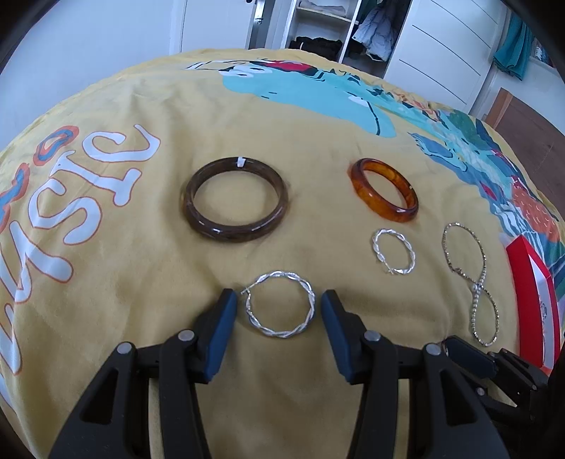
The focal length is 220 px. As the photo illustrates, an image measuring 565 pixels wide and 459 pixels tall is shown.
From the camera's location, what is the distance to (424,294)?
0.13 m

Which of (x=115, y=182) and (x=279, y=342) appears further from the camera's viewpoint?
(x=115, y=182)

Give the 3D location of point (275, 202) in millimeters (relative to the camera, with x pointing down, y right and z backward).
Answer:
(-25, -3, -152)

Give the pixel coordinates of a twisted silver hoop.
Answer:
(280, 304)

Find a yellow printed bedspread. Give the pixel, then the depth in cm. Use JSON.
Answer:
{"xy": [148, 268], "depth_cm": 10.0}

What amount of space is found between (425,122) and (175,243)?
0.66 m

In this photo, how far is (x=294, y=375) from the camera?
88mm

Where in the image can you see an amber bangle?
(383, 190)

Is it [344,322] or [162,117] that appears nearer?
[344,322]

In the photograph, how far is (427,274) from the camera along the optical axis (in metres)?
0.14

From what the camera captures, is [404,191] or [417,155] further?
[417,155]

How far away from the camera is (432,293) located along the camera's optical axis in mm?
132

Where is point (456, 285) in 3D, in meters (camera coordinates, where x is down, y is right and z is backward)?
(0.041, 0.155, -0.142)

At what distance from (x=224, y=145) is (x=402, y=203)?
0.18 m

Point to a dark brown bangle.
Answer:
(234, 199)

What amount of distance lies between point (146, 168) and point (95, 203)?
0.166 feet

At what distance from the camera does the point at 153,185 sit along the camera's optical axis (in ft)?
0.45

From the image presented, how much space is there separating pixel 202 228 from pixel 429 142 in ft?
1.43

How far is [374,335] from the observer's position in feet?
0.25

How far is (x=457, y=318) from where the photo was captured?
0.403ft

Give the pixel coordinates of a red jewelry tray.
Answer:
(530,292)

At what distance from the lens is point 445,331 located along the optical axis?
115mm
